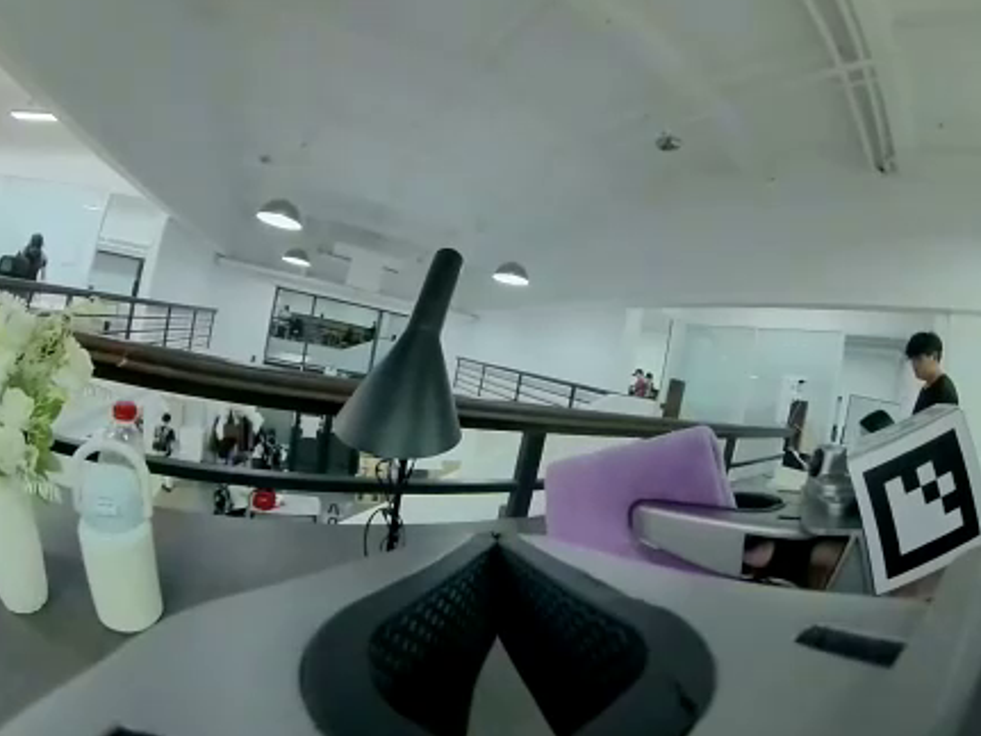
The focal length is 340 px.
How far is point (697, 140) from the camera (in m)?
2.621
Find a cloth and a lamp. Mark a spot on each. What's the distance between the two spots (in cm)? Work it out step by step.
Cloth: pixel (631, 479), depth ≈ 20.9 cm
Lamp: pixel (408, 393), depth ≈ 36.2 cm
Offset across the image ≈ 18.9 cm
Depth offset = 36.2 − 20.9 = 15.3 cm
Total distance = √(offset across the image² + depth offset²) = √(18.9² + 15.3²) = 24.3 cm
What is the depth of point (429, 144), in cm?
337.8
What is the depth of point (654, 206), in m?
3.717
